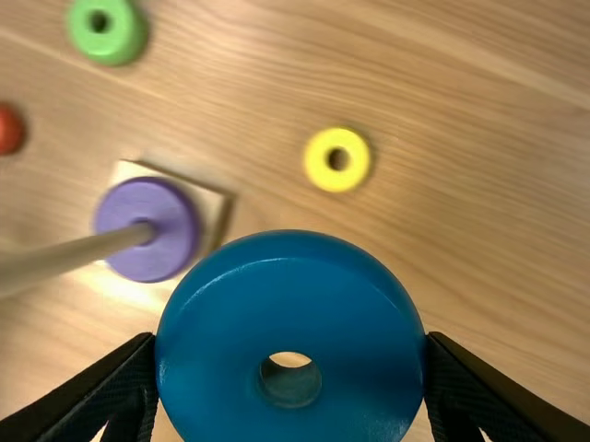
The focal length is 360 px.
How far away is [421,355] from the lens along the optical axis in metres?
0.076

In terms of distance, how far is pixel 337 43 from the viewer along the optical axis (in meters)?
0.268

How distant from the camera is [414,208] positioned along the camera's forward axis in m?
0.280

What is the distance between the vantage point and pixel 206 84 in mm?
277

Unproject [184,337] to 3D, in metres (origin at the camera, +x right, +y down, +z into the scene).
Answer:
(-0.024, 0.026, 0.082)

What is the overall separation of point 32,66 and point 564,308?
1.532 feet

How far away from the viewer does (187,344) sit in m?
0.082

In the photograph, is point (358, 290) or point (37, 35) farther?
point (37, 35)

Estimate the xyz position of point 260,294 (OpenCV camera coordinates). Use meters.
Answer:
(-0.006, 0.016, 0.080)

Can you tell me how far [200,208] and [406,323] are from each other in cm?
20.9

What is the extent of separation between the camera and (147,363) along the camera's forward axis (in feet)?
0.244

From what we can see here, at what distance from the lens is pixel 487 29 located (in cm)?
26.2

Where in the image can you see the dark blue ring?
[285, 294]

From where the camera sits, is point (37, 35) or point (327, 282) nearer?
point (327, 282)

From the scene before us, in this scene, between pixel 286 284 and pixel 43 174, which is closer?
pixel 286 284

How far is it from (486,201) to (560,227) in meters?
0.062

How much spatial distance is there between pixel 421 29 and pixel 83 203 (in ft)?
0.982

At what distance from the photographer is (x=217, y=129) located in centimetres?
28.1
